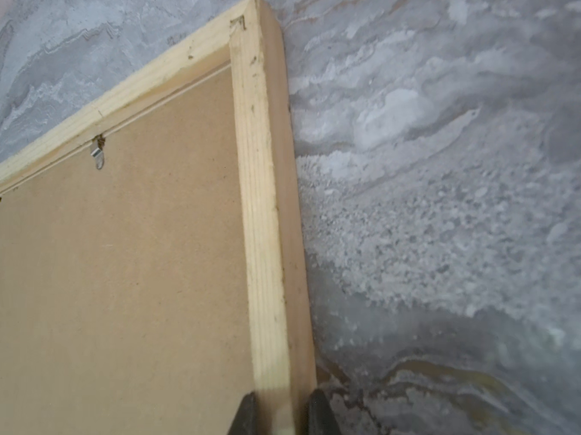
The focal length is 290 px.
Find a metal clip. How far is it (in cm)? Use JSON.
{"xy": [97, 149], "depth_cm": 16.7}
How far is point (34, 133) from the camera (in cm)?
23.4
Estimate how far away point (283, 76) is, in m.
0.12
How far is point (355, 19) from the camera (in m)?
0.11
